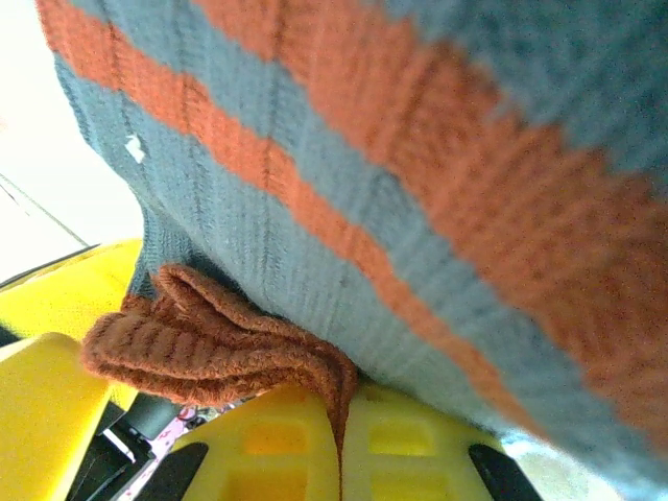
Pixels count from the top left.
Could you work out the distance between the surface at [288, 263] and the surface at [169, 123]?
2.8 centimeters
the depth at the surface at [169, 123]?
6.1 centimeters
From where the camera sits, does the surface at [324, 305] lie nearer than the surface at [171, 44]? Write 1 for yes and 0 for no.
0
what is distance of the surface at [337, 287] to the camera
6.7 centimeters
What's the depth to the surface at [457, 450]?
6.1 centimeters
